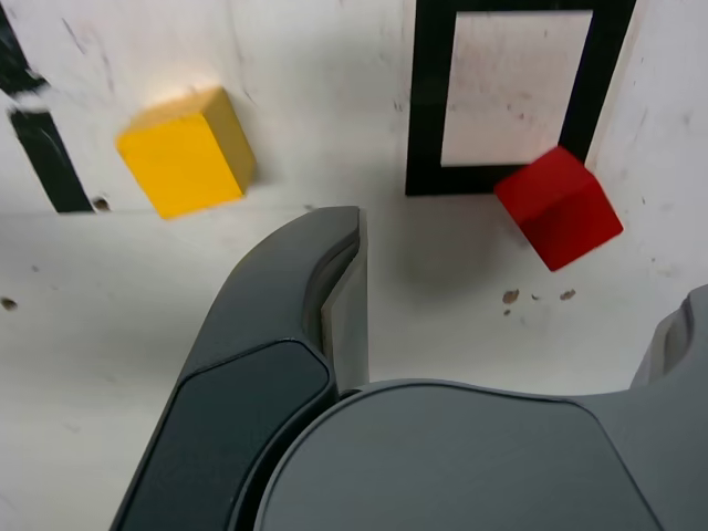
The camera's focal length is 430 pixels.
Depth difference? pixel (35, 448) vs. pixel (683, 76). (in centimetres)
13.7 cm
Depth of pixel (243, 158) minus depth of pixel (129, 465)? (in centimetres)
-17.1 cm
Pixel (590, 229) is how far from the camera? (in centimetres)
20.7 cm
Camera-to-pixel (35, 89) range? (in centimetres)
19.4 cm
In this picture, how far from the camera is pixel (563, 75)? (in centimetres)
20.8 cm
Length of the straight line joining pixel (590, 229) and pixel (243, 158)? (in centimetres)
16.9 cm
